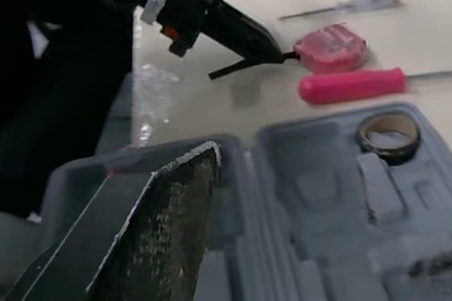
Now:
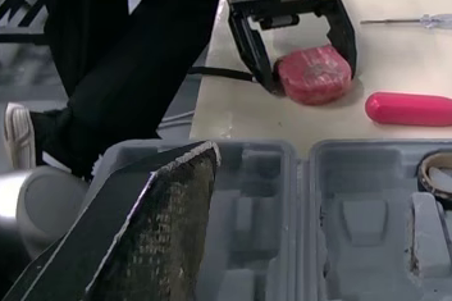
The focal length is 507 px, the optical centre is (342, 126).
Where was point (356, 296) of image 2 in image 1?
[324, 254]
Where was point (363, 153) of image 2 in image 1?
[304, 130]
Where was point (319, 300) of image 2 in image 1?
[291, 264]
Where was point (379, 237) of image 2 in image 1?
[335, 200]
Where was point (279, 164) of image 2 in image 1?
[228, 155]
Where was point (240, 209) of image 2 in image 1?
hidden
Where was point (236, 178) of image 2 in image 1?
hidden
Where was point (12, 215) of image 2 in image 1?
out of view
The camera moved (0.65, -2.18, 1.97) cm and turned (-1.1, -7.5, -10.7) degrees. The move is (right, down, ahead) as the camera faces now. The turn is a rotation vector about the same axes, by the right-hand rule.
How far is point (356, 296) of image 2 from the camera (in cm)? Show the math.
In image 1: (324, 254)
Lens distortion: small
Corrected for the turn = (324, 254) rotated by (1.1, 7.5, 10.7) degrees = (368, 244)
Disparity in y = 244 - 296 = -52 px
Pixels from centre = 244 - 126 = 118 px
Depth = (focal length * move down - pixels from centre * move ahead) / disparity = (507 * (-2.18) - 118 * 1.97) / (-52) = (-1105.26 - 232.46) / (-52) = -1337.72 / (-52) = 25.7 cm
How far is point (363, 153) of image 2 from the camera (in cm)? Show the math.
In image 1: (304, 130)
Lens distortion: small
Corrected for the turn = (304, 130) rotated by (1.1, 7.5, 10.7) degrees = (371, 119)
Disparity in y = 119 - 153 = -34 px
Pixels from centre = 119 - 126 = -7 px
Depth = (focal length * move down - pixels from centre * move ahead) / disparity = (507 * (-2.18) - (-7) * 1.97) / (-34) = (-1105.26 - (-13.79)) / (-34) = -1091.47 / (-34) = 32.1 cm
